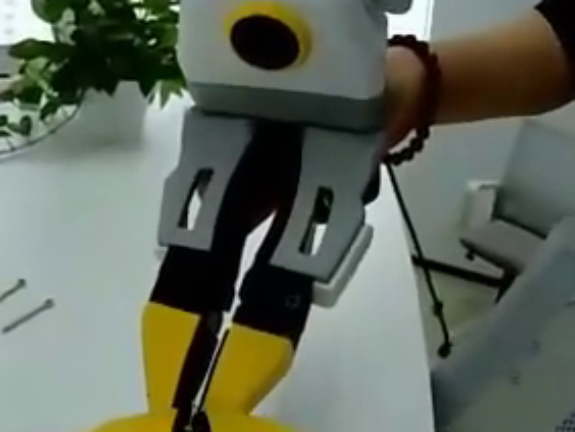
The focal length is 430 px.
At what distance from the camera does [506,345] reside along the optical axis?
0.912ft

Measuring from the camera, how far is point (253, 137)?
16.6 centimetres

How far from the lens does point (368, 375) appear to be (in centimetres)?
30.1

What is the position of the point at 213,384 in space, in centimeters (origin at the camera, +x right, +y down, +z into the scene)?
(-2.1, 5.2, 12.6)

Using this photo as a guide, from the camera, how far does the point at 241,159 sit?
16.2 cm

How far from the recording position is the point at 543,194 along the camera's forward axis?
1879 mm

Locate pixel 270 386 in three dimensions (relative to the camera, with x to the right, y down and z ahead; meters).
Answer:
(-0.004, 0.054, 0.130)

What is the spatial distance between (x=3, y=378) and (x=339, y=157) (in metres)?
0.232

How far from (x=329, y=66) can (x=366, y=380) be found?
23.6 centimetres

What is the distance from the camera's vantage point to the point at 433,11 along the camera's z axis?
2.151 m

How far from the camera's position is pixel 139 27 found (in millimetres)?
696

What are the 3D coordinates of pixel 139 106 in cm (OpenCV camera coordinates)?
(-27.8, -21.4, 78.0)

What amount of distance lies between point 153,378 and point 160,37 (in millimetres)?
721

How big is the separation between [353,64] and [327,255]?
6.3 centimetres

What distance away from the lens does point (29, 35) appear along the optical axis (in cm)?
282.8

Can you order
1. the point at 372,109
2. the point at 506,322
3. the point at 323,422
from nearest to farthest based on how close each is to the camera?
the point at 372,109 < the point at 323,422 < the point at 506,322

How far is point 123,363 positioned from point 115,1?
2.414 feet

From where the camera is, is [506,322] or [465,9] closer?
[506,322]

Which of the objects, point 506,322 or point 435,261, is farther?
point 435,261

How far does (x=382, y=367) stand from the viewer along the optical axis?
0.313 metres

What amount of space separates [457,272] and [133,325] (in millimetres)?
2488

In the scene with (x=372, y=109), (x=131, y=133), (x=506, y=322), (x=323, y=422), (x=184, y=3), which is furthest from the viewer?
(x=131, y=133)

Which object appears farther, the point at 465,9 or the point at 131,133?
the point at 465,9
